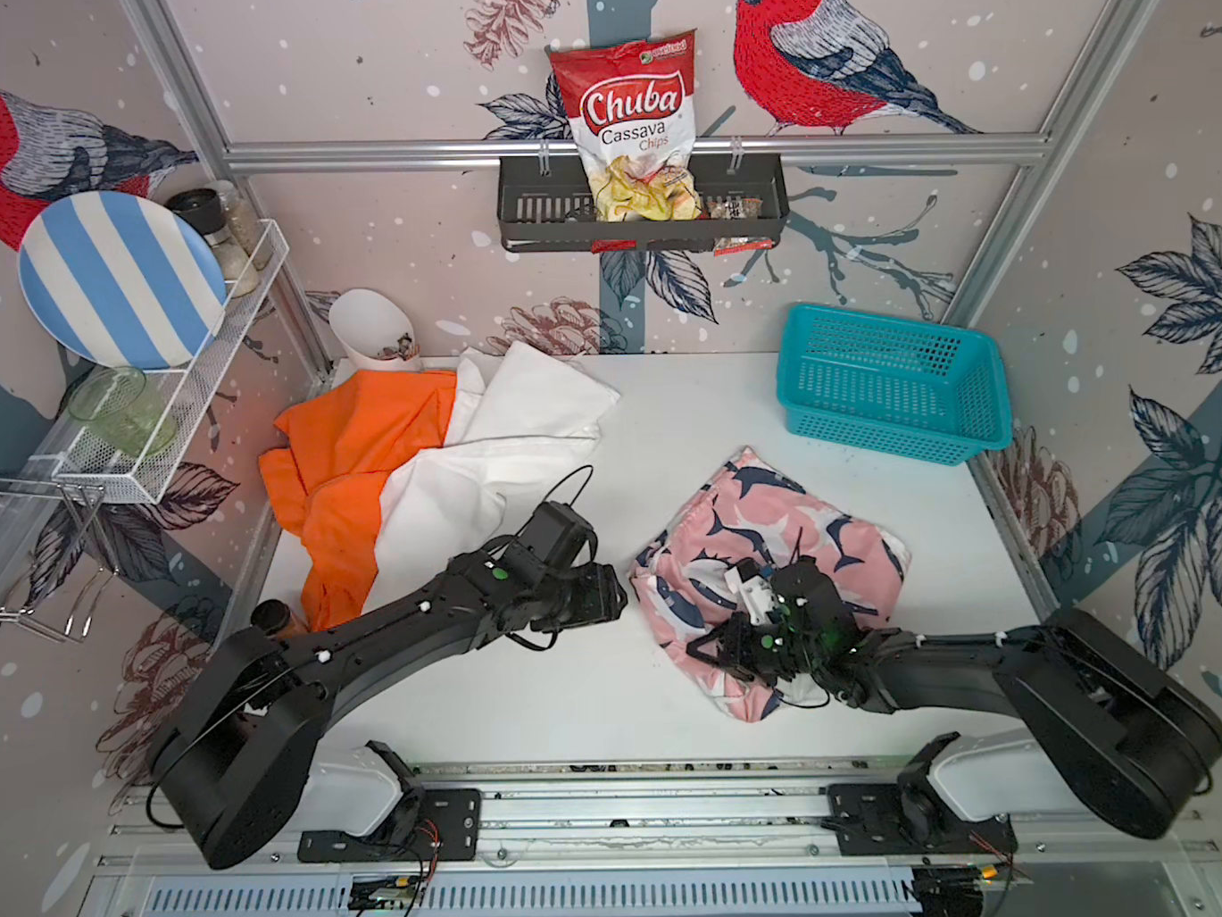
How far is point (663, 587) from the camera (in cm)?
84.1
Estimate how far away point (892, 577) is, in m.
0.928
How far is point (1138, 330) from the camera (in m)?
0.810
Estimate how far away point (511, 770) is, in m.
0.815
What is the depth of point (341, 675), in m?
0.463
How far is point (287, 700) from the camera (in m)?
0.423
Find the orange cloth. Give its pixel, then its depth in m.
(336, 453), 1.075 m
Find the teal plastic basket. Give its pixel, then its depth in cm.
(921, 388), 117.9 cm
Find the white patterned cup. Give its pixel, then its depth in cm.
(375, 334), 112.3 cm
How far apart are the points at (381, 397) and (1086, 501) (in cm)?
108.8
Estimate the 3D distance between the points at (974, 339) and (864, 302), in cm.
19.6
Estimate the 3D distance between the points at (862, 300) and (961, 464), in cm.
34.8
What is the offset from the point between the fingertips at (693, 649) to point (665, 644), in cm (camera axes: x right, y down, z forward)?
-3.7, -0.6, 0.3
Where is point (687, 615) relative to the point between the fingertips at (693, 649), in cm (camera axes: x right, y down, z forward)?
-1.1, -5.4, -2.9
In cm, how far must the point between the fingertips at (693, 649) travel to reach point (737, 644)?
10.9
